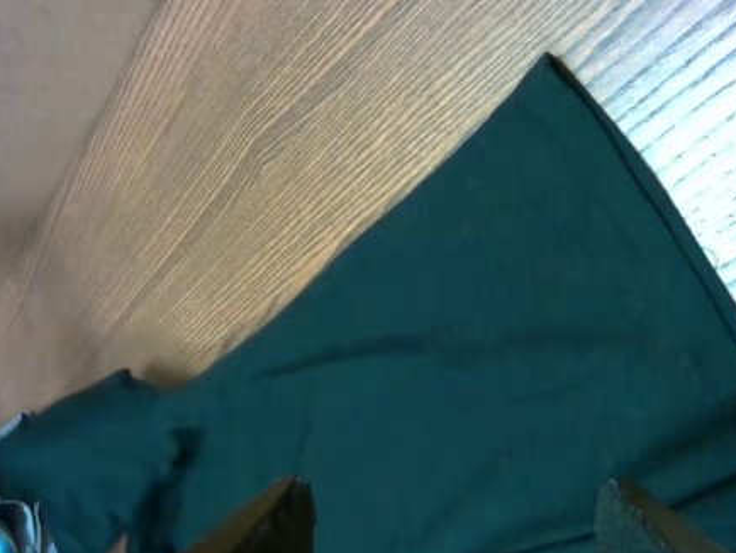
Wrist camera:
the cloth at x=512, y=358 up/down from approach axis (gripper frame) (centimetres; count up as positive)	-8.3
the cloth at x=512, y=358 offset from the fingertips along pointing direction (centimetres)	19.2
